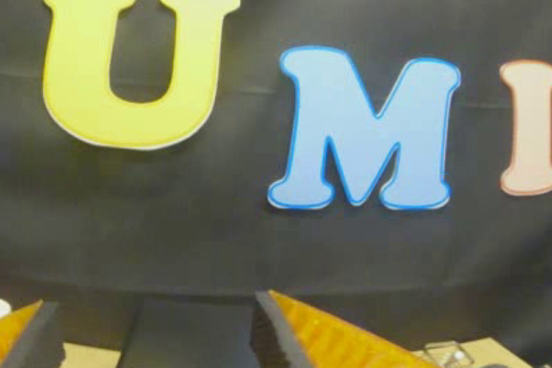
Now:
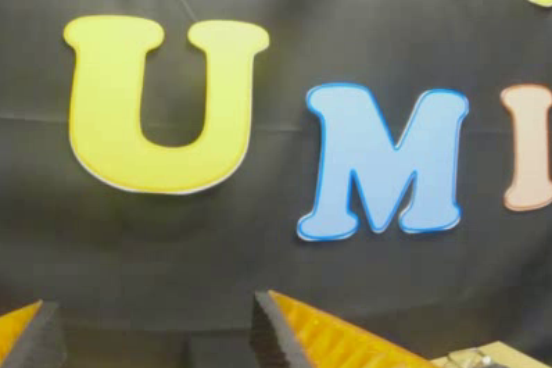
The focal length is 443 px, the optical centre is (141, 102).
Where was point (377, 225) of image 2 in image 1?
[356, 198]
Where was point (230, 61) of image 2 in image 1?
[200, 21]
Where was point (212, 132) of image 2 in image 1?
[179, 89]
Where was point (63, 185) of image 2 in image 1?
[38, 140]
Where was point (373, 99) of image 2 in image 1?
[353, 64]
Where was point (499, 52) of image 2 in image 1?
[499, 25]
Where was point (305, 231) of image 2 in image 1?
[277, 197]
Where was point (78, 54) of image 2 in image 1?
[54, 14]
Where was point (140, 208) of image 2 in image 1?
[109, 165]
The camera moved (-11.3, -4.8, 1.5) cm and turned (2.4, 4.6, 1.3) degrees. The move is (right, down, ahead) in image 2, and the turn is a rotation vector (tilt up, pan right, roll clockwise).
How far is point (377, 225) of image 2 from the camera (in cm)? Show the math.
Same point in image 1: (356, 198)
Lens distortion: too large to triangulate
Depth by eye ≈ 71.4 cm
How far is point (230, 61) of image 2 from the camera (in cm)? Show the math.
Same point in image 1: (200, 21)
Lens distortion: too large to triangulate
Depth by eye ≈ 75.4 cm
